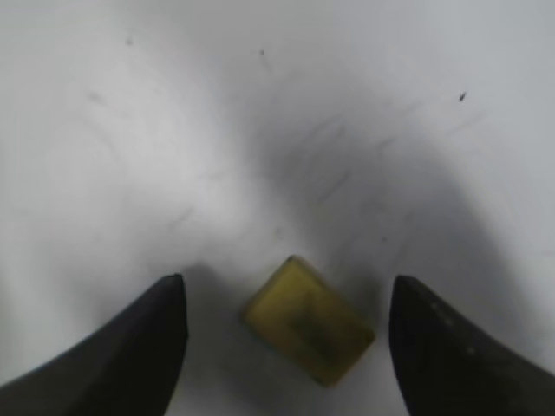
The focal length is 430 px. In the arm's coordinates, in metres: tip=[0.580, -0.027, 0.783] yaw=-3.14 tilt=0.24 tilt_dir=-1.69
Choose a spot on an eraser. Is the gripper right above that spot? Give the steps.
Eraser: at (308, 321)
Where the gripper would land: (287, 318)
Gap right in the picture ≈ 0.006 m
Gap up in the picture ≈ -0.001 m
Picture right, in the arm's axes = (cos(yaw), sin(yaw)) = (cos(-3.14), sin(-3.14)) = (-1.000, -0.002)
Picture up, in the arm's axes = (-sin(yaw), cos(yaw)) = (0.002, -1.000)
Move = gap right · picture right + gap up · picture up = 0.006 · (-1.000, -0.002) + (-0.001) · (0.002, -1.000) = (-0.006, 0.001) m
Goal = tip + move = (0.580, -0.027) + (-0.006, 0.001) = (0.574, -0.026) m
Length of the move = √((-0.006)² + 0.001²) = 0.006 m
Lined up (within 0.02 m)? 0.006 < 0.02, so yes
